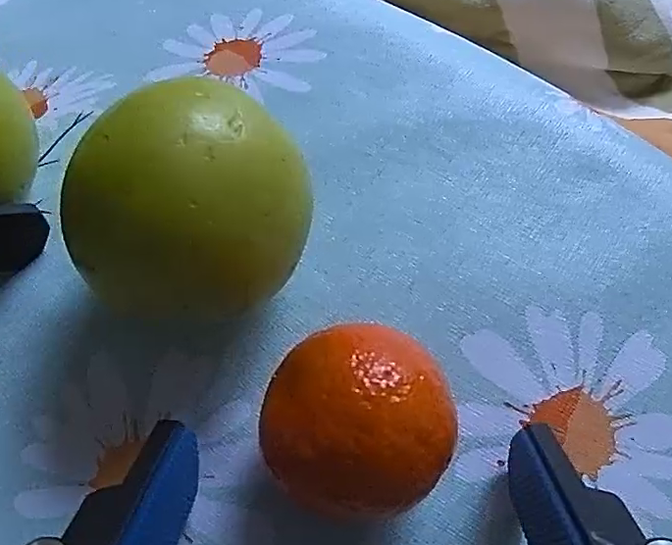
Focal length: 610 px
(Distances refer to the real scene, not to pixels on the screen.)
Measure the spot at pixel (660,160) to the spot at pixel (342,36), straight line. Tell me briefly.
I'd say 10.8 centimeters.
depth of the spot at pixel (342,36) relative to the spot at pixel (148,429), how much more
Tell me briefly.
About 5.8 centimeters.
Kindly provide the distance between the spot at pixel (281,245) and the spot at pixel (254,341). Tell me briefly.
Looks like 3.2 centimeters.
